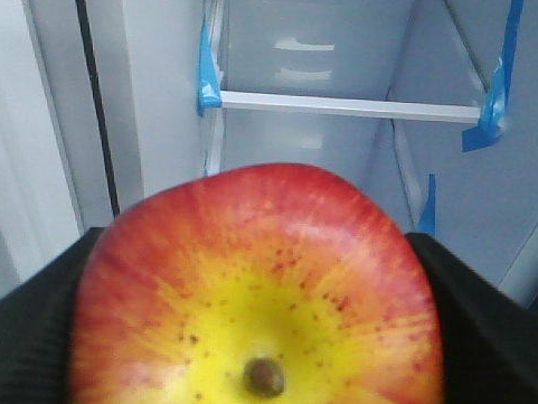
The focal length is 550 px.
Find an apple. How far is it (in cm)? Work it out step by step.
Position in the image: (256, 290)
Edge pixels: (77, 291), (430, 291)
Span in pixels = 430 - 77 = 353 px
Real span ≈ 5.8 cm
Depth = focal length × real span / span in pixels = 550 × 5.8 / 353 = 9.0 cm
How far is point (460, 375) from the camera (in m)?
0.070
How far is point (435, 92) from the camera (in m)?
0.787
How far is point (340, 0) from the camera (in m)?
0.925
